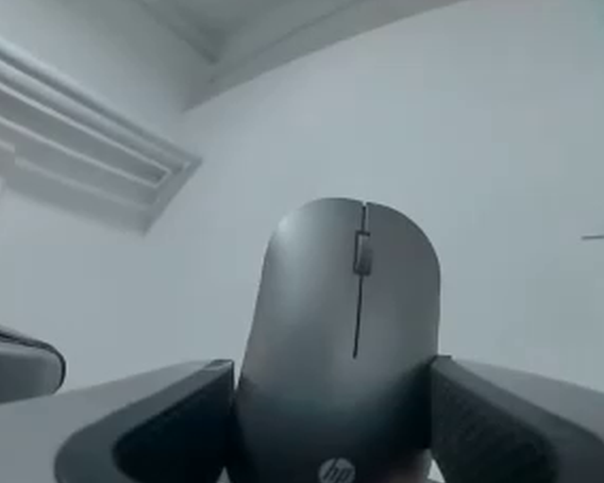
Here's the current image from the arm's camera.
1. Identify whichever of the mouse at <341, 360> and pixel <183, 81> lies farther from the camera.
Pixel <183, 81>, I'd say.
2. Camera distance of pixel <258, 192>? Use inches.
The depth is 58.6 in.
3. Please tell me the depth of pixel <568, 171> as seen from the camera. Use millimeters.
I'd say 747 mm.
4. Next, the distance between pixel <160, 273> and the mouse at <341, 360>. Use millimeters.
About 1950 mm, straight-line.
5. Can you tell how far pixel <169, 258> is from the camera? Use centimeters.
181.9 cm from the camera.
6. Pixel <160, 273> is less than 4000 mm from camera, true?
yes
